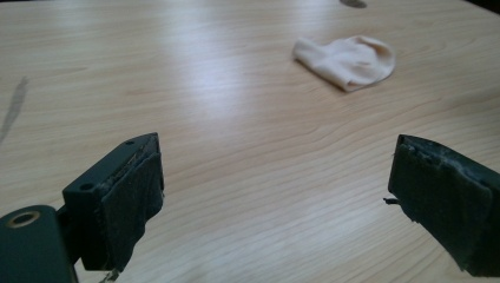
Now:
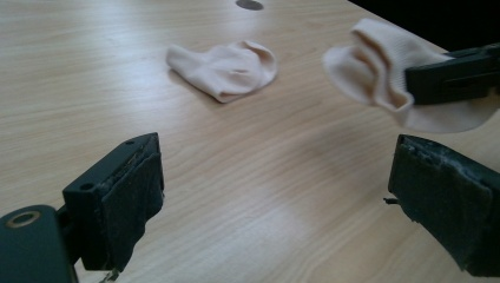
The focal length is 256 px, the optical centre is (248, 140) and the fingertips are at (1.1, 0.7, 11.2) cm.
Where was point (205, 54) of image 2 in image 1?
[328, 47]
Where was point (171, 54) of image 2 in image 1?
[298, 46]
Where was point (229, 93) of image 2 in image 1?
[354, 83]
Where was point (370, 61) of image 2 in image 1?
out of view
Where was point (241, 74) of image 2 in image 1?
[364, 67]
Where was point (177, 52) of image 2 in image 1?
[304, 44]
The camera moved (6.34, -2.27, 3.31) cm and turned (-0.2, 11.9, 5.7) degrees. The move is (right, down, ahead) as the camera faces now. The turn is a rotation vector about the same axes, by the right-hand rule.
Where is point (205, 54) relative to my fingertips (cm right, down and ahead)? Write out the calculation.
Same point in image 1: (328, 47)
Lens distortion: small
Corrected for the turn = (328, 47) rotated by (0.2, -11.9, -5.7) degrees = (263, 45)
Parallax in x = 263 − 205 = 58 px
Pixels from centre = 263 − 248 = 15 px
Depth = (focal length × move right − pixels from centre × move ahead) ÷ parallax = (256 × 6.34 − 15 × 3.31) ÷ 58 = (1623.04 − 49.65) ÷ 58 = 1573.39 ÷ 58 = 27.1 cm
Right of the camera = (x − centre x) × depth ÷ focal length = (205 − 248) × 27.1 ÷ 256 = -4.6 cm
Down from the camera = (y − centre y) × depth ÷ focal length = (54 − 140) × 27.1 ÷ 256 = -9.1 cm
From the fingertips = (right, down, depth) − fingertips = (-4.6, -9.1, 27.1) − (1.1, 0.7, 11.2) = (-5.7, -9.8, 15.9) cm
Between the fingers? no
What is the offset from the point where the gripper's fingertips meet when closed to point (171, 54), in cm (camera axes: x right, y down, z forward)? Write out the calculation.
Same point in image 1: (298, 46)
Lens distortion: small
Corrected for the turn = (298, 46) rotated by (0.2, -11.9, -5.7) degrees = (235, 45)
Parallax in x = 235 − 171 = 64 px
Pixels from centre = 235 − 248 = -13 px
Depth = (focal length × move right − pixels from centre × move ahead) ÷ parallax = (256 × 6.34 − (-13) × 3.31) ÷ 64 = (1623.04 − (-43.03)) ÷ 64 = 1666.07 ÷ 64 = 26.0 cm
Right of the camera = (x − centre x) × depth ÷ focal length = (171 − 248) × 26.0 ÷ 256 = -7.8 cm
Down from the camera = (y − centre y) × depth ÷ focal length = (54 − 140) × 26.0 ÷ 256 = -8.7 cm
From the fingertips = (right, down, depth) − fingertips = (-7.8, -8.7, 26.0) − (1.1, 0.7, 11.2) = (-8.9, -9.4, 14.8) cm
Between the fingers? no
